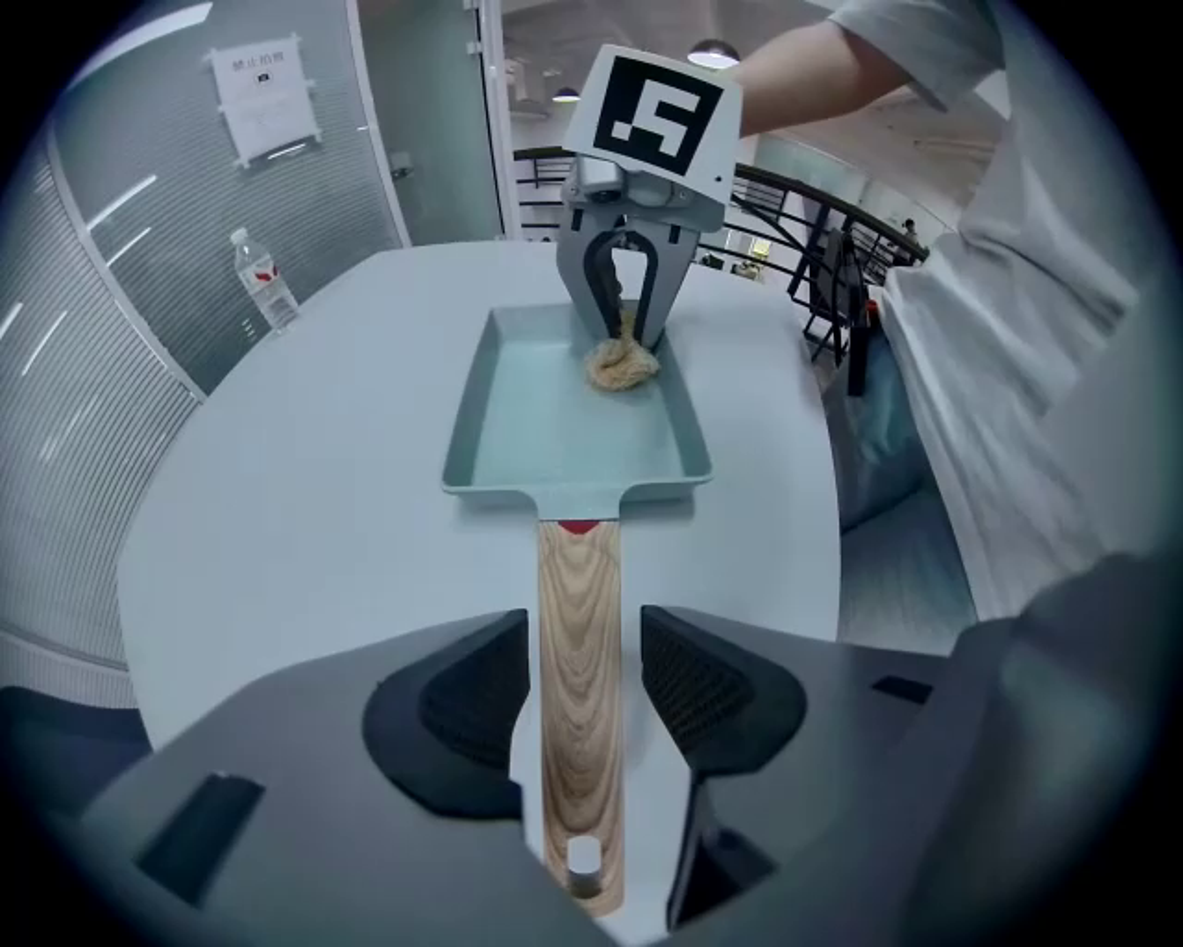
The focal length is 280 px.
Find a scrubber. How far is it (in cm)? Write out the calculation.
Location: (621, 365)
Endpoints: (586, 371), (640, 343)
Span in the image = √((640 - 586)² + (371 - 343)²) = 61 px
Real span ≈ 4.7 cm
Depth = focal length · real span / span in the image = 280 · 4.7 / 61 = 21.6 cm
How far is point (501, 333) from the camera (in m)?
0.25
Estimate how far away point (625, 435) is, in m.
0.20
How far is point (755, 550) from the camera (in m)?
0.16
